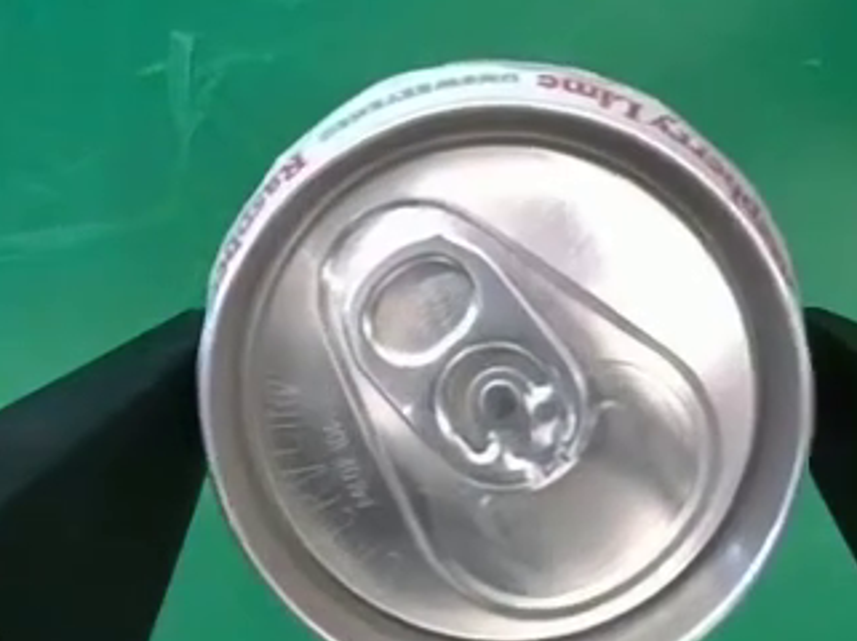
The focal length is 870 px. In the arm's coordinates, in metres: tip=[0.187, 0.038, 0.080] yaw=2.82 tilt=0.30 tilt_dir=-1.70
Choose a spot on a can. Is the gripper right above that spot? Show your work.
Can: at (508, 380)
Where the gripper would land: (525, 354)
Gap right in the image ≈ -0.003 m
Gap up in the image ≈ 0.002 m
Image right, in the arm's axes = (cos(yaw), sin(yaw)) = (cos(2.82), sin(2.82)) = (-0.949, 0.316)
Image up, in the arm's axes = (-sin(yaw), cos(yaw)) = (-0.316, -0.949)
Move = gap right * image right + gap up * image up = -0.003 * (-0.949, 0.316) + 0.002 * (-0.316, -0.949) = (0.002, -0.003) m
New position = tip + move = (0.187, 0.038) + (0.002, -0.003) = (0.189, 0.035) m
Distance to move = sqrt(0.002^2 + (-0.003)^2) = 0.004 m
Lined up (within 0.02 m)? 0.004 < 0.02, so yes
